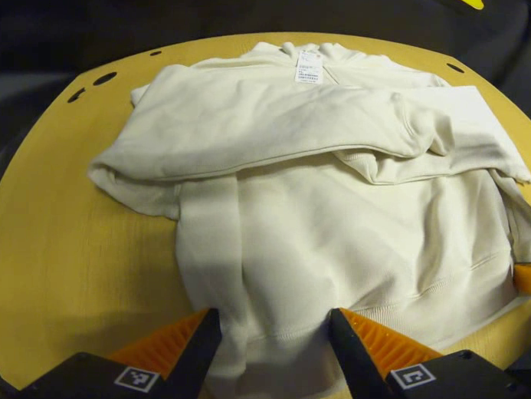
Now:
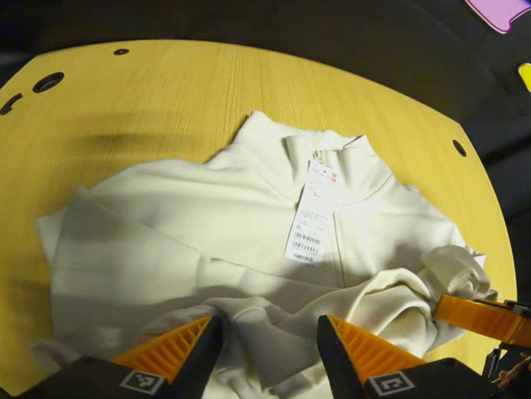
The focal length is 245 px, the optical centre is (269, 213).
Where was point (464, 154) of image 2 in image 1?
[462, 71]
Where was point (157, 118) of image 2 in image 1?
hidden
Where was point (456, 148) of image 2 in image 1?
[453, 68]
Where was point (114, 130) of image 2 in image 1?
hidden
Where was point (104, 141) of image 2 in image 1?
hidden
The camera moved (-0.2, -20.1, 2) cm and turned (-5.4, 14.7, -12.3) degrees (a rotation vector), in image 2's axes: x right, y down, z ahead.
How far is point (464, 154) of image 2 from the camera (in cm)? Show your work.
In image 1: (462, 71)
Lens distortion: too large to triangulate
Depth ~ 44.8 cm
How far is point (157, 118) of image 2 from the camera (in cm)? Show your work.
In image 1: hidden, so can't triangulate
Depth ~ 24.2 cm
